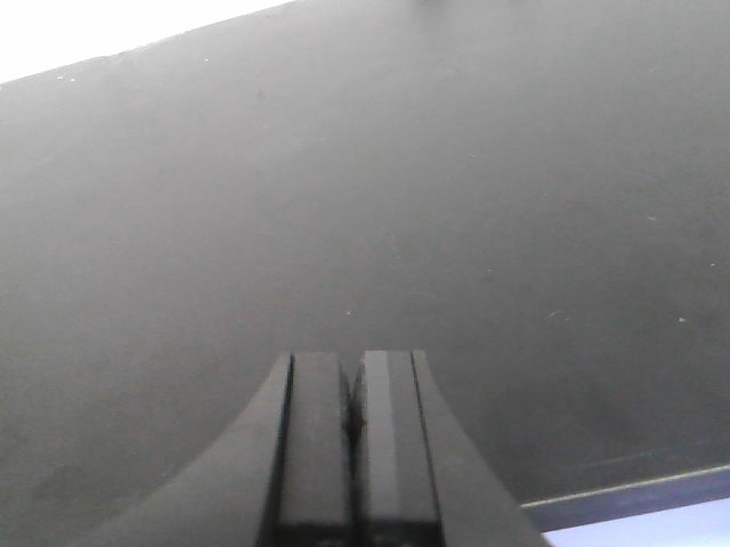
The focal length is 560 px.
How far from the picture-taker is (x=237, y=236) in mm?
383

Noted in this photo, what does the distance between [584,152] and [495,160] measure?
55 millimetres

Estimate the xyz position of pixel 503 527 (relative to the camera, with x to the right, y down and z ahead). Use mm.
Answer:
(18, 33, 67)

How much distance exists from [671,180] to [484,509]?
1.014 feet

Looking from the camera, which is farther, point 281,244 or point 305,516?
point 281,244

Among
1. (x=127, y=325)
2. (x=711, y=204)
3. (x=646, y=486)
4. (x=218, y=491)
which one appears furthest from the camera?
(x=127, y=325)

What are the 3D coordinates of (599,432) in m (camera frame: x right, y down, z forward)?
(0.098, 0.073, 0.223)

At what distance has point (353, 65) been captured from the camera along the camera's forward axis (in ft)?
1.833

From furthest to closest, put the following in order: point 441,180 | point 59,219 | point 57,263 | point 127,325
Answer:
point 59,219 → point 57,263 → point 441,180 → point 127,325

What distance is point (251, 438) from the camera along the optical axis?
8.5 cm

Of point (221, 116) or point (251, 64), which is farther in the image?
point (251, 64)

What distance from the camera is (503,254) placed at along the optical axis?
30.8cm

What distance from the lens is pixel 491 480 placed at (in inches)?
3.03

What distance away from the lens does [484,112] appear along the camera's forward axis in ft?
1.405

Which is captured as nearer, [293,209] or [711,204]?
[711,204]

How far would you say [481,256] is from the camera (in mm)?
311

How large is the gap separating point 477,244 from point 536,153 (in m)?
0.095

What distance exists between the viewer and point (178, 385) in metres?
0.292

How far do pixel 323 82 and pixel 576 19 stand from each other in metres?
0.238

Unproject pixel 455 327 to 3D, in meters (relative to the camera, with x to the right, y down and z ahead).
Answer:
(0.051, 0.039, 0.278)

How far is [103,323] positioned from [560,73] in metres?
0.381

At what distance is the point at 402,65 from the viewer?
1.741 ft

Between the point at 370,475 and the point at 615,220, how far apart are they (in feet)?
0.896
